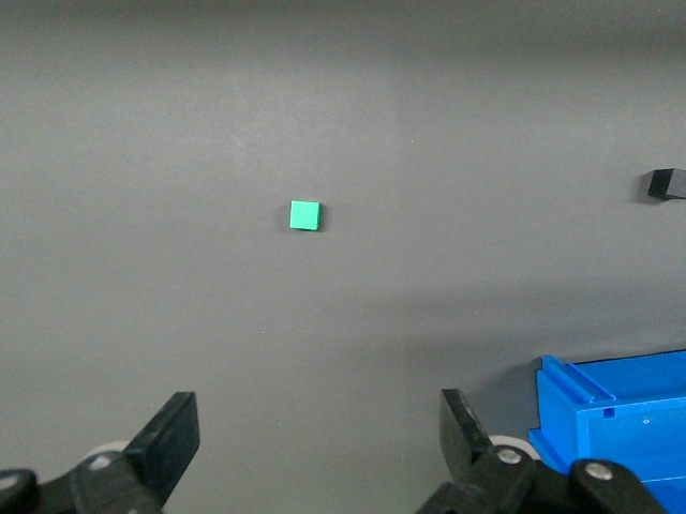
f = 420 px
closer to viewer point (25, 252) vs point (482, 497): point (482, 497)
spatial distance point (46, 24) to point (634, 108) (inches): 30.6
point (442, 185) distance from viewpoint (inches): 22.2
point (150, 114) to point (442, 185) dist (inches): 16.0
point (634, 108) observed depth (inches): 21.4
